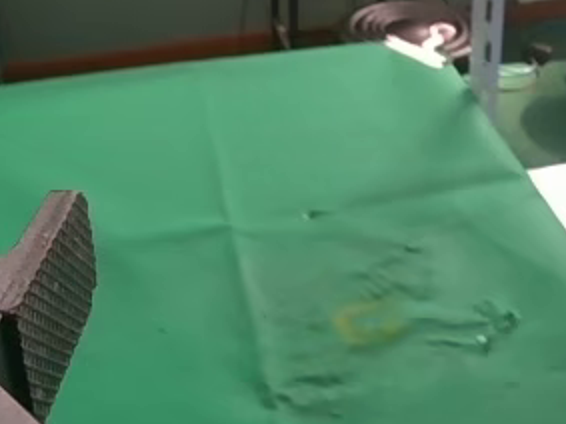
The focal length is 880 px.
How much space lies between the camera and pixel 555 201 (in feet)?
2.803

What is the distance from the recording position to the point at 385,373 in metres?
0.567

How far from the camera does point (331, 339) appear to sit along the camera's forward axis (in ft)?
1.945

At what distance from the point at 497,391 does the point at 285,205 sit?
24.0 cm

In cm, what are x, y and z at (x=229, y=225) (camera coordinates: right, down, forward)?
(-4.2, 1.0, 69.5)

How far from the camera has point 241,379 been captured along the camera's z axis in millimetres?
569

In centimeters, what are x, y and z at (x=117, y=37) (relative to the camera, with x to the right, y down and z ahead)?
(-48.1, -51.1, 253.7)

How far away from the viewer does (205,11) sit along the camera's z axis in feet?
8.339

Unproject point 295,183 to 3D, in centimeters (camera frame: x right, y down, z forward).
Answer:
(1.1, -2.5, 73.7)

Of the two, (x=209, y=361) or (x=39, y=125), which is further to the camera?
(x=39, y=125)

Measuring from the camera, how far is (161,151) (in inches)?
30.85

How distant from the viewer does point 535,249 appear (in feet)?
2.142

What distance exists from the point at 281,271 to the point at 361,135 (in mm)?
193

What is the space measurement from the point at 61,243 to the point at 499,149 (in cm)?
66.8

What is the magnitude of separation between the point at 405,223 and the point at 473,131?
0.147 metres

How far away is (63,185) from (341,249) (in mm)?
251

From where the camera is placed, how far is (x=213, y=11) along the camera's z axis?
254.5 cm

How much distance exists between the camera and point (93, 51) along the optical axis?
255.1cm

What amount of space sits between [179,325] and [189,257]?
0.233 ft
